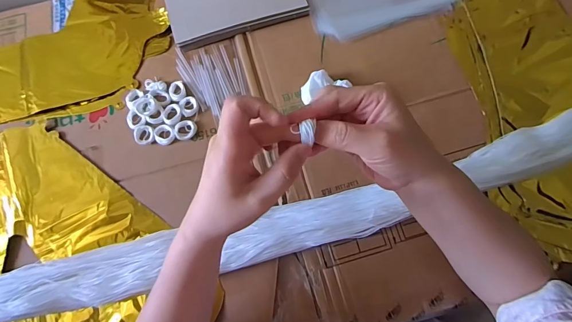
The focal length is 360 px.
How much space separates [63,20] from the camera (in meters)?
0.55

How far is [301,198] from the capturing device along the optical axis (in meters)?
0.45

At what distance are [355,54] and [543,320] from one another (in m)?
0.37

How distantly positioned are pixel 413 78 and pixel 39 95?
0.52 meters

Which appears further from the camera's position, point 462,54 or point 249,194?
point 462,54

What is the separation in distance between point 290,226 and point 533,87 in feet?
1.21

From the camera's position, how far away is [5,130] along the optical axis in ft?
1.58

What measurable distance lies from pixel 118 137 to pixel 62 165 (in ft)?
0.25

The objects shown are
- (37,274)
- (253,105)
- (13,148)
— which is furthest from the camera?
(13,148)

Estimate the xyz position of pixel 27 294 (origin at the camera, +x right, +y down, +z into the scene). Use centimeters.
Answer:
(-29.2, 15.1, 40.6)

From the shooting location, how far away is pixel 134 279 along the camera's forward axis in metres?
0.41

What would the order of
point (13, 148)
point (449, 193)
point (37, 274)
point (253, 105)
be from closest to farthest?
point (253, 105), point (449, 193), point (37, 274), point (13, 148)

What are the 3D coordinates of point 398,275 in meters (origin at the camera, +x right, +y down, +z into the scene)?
(0.133, 0.137, 0.428)

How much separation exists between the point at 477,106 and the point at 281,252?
31.9 cm

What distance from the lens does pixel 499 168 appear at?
42.6 centimetres

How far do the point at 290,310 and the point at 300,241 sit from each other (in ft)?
0.27

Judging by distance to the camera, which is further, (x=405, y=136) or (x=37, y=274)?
(x=37, y=274)

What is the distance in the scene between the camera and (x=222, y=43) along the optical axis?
0.52 metres

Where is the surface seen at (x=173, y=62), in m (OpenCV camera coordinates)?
(-0.161, -0.142, 0.515)

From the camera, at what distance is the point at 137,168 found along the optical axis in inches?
18.33

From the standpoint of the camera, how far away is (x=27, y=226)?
1.452 ft

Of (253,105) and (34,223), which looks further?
(34,223)

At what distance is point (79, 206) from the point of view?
452mm
